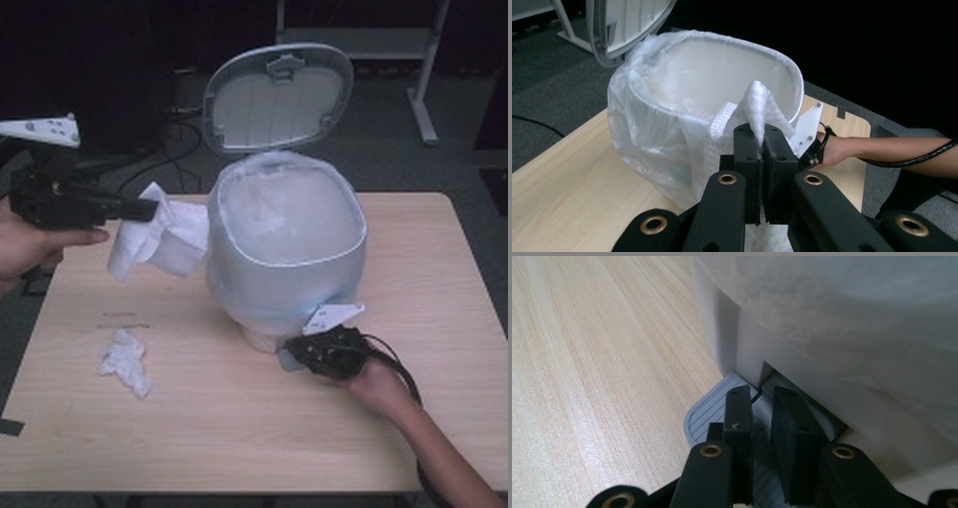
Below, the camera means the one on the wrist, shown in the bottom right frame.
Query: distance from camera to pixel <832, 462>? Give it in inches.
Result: 2.4 in
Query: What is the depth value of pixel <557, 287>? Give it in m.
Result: 0.162 m
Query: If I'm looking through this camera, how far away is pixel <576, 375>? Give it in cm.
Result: 13.3 cm
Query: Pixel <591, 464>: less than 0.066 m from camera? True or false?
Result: false
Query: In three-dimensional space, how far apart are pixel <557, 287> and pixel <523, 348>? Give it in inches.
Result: 1.8 in
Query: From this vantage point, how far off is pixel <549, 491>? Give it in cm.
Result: 10.6 cm
